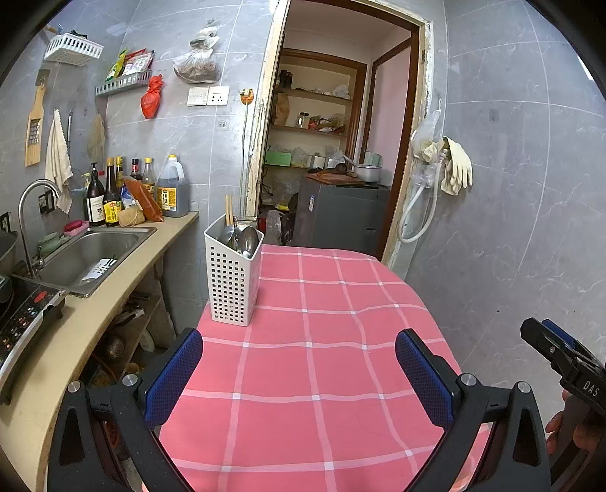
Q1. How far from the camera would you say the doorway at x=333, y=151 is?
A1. 1994 mm

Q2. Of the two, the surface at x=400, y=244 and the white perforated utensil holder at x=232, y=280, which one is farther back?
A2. The surface at x=400, y=244

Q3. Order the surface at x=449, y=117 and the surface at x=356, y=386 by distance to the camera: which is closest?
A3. The surface at x=356, y=386

